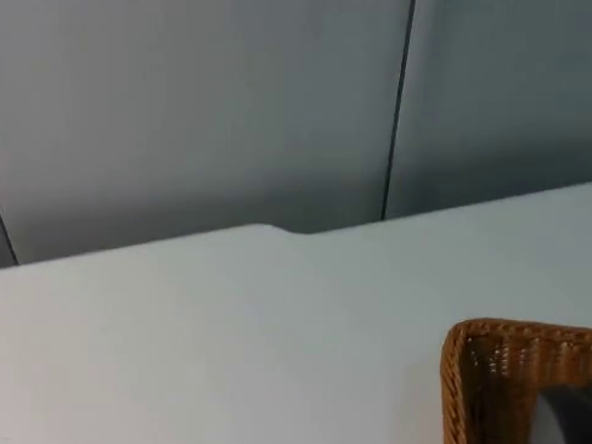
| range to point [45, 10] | 60.9 centimetres |
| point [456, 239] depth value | 76.6 centimetres |
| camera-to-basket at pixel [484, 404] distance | 61.1 centimetres |
